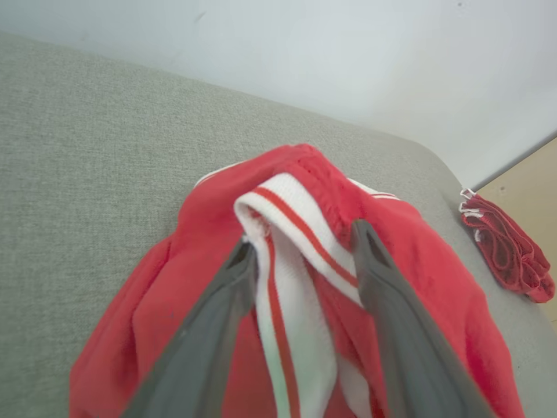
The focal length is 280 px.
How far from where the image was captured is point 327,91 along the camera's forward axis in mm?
541

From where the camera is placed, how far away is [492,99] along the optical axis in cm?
68.3

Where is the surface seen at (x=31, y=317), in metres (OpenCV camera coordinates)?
(-0.106, 0.046, 0.123)

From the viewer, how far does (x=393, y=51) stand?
0.51 meters

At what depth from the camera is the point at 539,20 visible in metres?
0.53

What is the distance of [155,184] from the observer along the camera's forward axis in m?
0.20

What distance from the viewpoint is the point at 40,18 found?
0.34 m

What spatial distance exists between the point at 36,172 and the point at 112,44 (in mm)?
299

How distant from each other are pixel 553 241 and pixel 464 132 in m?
0.45

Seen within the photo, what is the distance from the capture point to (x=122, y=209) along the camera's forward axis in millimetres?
173

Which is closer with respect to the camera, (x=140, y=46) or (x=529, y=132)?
(x=140, y=46)

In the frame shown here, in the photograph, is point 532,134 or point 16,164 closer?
point 16,164

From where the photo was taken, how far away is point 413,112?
65.4cm

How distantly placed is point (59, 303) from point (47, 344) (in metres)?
0.02

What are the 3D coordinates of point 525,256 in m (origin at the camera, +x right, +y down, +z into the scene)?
(0.317, 0.060, 0.322)

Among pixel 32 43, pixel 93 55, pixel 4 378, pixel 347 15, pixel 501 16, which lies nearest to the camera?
pixel 4 378

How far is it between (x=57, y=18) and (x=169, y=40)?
0.405 ft

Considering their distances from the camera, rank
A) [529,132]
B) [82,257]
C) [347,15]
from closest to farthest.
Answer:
[82,257]
[347,15]
[529,132]

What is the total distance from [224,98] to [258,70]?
0.613ft

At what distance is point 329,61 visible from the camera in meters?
0.49

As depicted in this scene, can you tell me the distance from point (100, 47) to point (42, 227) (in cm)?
33.3

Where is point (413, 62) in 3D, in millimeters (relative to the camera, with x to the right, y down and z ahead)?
(271, -295, 544)

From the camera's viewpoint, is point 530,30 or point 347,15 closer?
point 347,15
